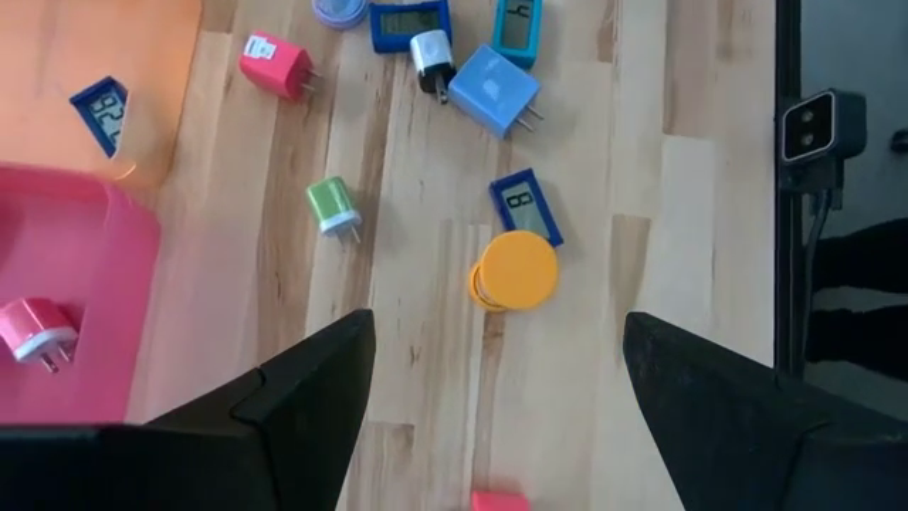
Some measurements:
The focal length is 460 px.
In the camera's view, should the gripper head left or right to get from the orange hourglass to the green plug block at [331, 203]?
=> Left
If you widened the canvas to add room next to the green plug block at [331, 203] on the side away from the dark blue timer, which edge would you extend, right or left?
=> Left
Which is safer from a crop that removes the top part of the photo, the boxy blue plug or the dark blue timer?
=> The dark blue timer
